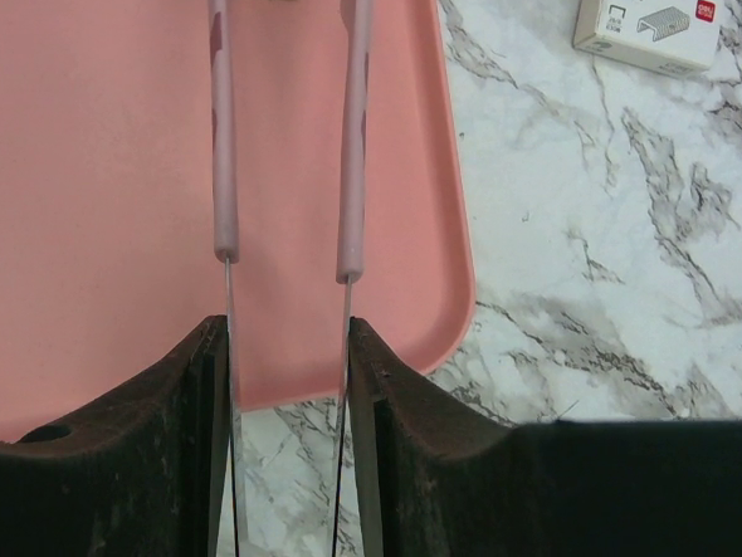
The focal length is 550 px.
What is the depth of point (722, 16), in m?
0.242
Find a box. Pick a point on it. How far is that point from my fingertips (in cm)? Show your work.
Where the fingertips would meet: at (289, 328), depth ~ 14.9 cm
Box: at (648, 23), depth ~ 21.9 cm
Ahead = object depth - fingertip depth = 21.9 - 14.9 = 7.0 cm
Right of the fingertips ~ 14.3 cm
Down from the fingertips ~ -11.4 cm
Total distance = sqrt(ahead**2 + right**2 + down**2) = sqrt(7.0**2 + 14.3**2 + (-11.4)**2) = 19.6 cm
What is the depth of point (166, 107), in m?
0.203
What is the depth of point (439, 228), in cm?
21.8
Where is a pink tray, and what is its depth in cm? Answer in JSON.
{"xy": [4, 76], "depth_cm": 19.5}
